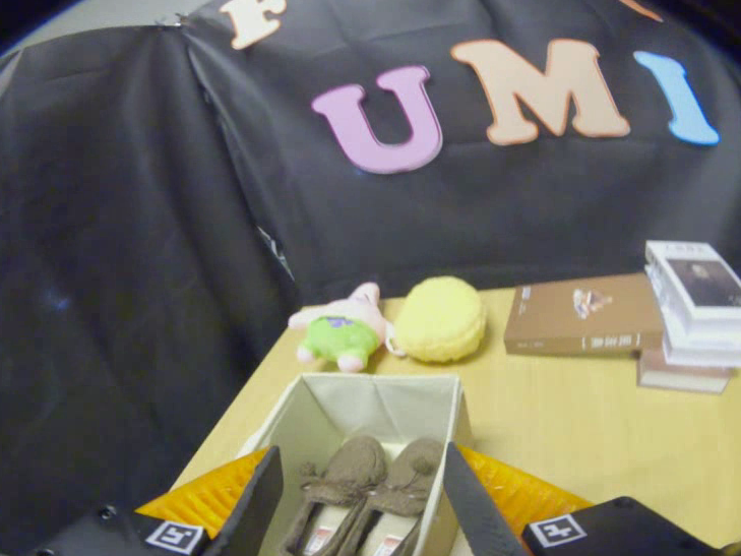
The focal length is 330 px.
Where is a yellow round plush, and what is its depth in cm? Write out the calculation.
Pixel: (443, 311)
Edge pixels: (396, 319), (485, 319)
Apparent size = 485 - 396 = 89 px
Physical size ≈ 15.0 cm
Depth = focal length × physical size / apparent size = 330 × 15.0 / 89 = 55.6 cm
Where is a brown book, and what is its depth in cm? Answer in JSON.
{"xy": [583, 316], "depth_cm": 46.5}
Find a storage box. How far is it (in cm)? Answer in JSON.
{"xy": [334, 406], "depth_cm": 41.0}
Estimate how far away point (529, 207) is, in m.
0.680
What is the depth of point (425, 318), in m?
0.544
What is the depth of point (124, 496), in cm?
46.0
